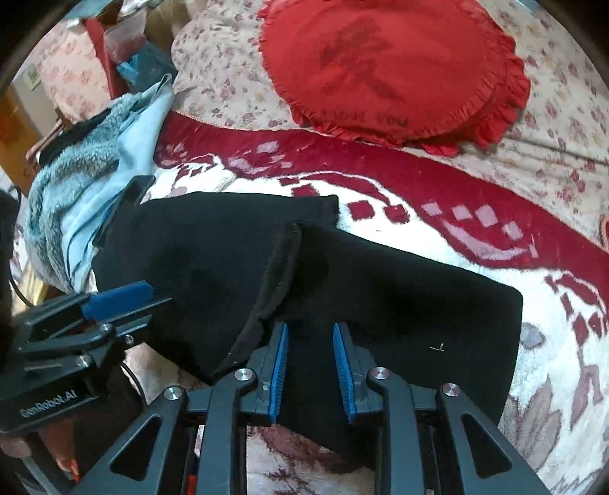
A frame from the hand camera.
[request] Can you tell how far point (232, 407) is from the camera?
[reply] 0.061 m.
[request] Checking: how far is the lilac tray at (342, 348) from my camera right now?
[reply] Not visible.
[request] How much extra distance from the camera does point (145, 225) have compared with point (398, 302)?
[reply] 0.098 m.
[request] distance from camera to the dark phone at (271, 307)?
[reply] No dark phone in this image.
